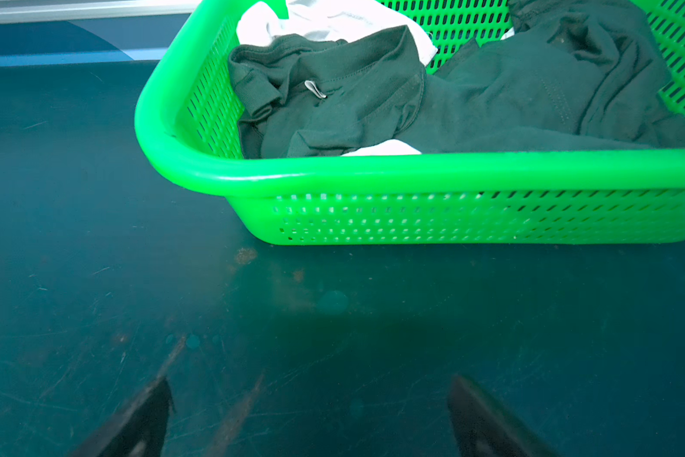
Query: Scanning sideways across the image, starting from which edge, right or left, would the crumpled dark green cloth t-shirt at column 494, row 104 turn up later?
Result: left
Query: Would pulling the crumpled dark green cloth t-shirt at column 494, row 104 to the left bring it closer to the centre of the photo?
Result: yes
